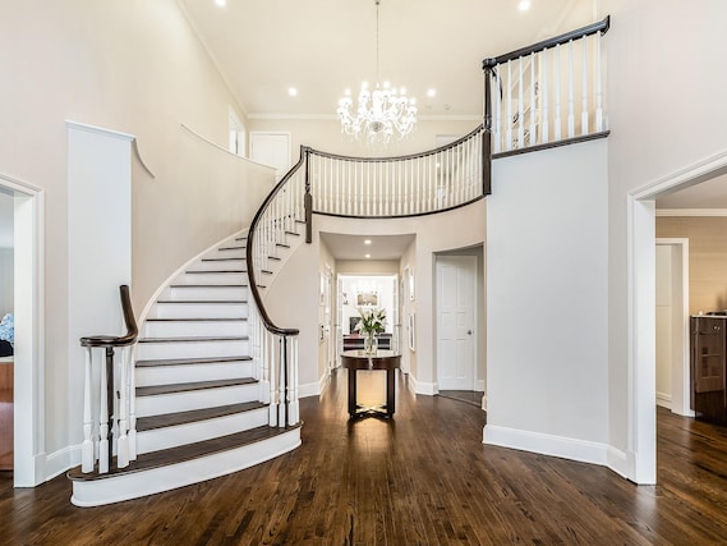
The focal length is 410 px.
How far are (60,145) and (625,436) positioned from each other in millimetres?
4941

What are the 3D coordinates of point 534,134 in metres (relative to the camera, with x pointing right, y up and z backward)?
(1.59, 1.28, -3.81)

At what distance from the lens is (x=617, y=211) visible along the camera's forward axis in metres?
3.34

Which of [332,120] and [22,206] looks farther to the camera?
[332,120]

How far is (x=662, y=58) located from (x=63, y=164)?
14.7 ft

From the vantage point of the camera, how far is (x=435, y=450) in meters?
3.80

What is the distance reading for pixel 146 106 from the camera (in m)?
4.60

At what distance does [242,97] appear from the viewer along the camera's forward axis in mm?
7870

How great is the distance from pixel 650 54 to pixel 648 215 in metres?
1.16

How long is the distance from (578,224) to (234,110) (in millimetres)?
6495

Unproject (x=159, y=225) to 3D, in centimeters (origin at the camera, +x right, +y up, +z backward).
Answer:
(-236, 55, -486)

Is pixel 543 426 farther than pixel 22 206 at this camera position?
Yes

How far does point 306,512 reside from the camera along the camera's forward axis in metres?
2.68

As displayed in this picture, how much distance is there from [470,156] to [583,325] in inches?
105

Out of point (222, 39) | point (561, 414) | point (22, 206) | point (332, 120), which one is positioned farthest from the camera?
point (332, 120)

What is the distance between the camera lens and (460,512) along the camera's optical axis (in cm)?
266

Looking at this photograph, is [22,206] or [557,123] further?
[557,123]

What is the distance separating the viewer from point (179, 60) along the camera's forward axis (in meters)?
5.49

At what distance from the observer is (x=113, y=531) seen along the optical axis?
246cm

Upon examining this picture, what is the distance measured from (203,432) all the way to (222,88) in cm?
595

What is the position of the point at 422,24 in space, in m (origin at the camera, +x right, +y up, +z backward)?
(0.80, 3.36, -5.61)

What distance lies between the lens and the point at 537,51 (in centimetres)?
378

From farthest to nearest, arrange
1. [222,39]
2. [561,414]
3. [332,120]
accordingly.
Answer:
[332,120]
[222,39]
[561,414]
